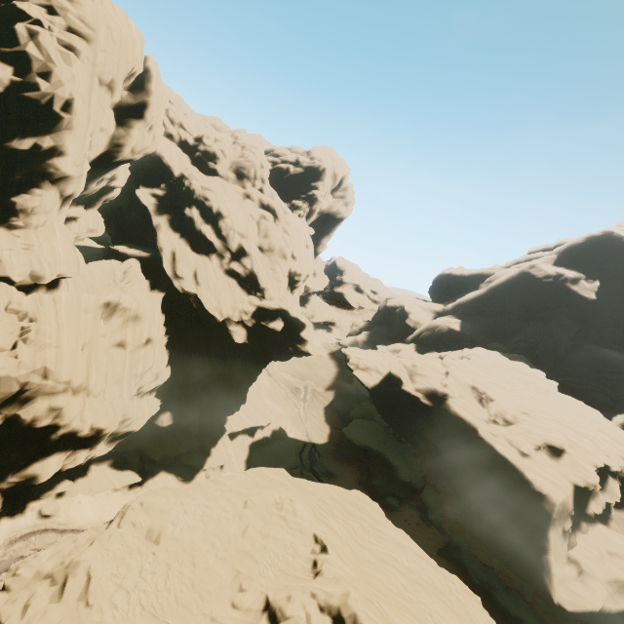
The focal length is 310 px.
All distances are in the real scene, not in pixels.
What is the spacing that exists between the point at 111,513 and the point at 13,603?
13.8 meters

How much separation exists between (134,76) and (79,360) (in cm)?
2431

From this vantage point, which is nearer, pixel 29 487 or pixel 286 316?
pixel 29 487

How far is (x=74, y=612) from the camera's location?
47.3 ft

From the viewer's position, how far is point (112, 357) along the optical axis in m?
27.8

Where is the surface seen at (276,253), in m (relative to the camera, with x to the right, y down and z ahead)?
(-5.16, -8.56, 45.28)

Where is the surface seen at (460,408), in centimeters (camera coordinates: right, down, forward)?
(1848, 1194, 3878)

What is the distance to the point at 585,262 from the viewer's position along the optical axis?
2544 inches

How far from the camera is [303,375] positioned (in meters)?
70.6

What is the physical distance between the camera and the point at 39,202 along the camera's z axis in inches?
842

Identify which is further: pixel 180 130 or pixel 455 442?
pixel 180 130

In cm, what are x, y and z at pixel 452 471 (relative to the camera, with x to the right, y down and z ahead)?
(1685, 1906, 3731)

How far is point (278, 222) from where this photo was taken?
47.9 metres

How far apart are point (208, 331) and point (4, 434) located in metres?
20.4

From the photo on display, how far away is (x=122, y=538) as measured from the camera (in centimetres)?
1798

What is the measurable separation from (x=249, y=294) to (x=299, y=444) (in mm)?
28335

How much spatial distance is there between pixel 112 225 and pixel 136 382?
23.9 metres

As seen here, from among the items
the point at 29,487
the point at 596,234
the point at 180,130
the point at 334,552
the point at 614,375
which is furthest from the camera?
the point at 596,234

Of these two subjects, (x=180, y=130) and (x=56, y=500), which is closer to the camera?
(x=56, y=500)

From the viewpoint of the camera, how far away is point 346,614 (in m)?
13.0

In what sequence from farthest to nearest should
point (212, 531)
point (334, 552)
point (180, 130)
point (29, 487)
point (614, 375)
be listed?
point (614, 375)
point (180, 130)
point (29, 487)
point (212, 531)
point (334, 552)

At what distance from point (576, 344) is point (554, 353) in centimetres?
639

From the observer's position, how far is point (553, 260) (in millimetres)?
67062
